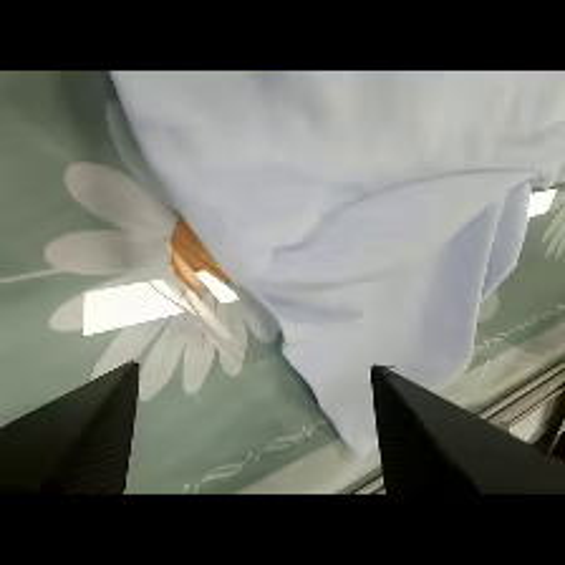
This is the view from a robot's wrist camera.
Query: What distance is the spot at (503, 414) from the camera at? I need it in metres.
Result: 0.505
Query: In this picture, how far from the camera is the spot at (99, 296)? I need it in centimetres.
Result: 18.7
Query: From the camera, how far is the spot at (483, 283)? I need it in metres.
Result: 0.357
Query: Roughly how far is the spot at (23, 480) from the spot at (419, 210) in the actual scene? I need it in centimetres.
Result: 24.3
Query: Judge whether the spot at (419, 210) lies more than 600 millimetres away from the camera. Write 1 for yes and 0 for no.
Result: 0
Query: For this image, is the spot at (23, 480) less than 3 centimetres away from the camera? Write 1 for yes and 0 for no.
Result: 0
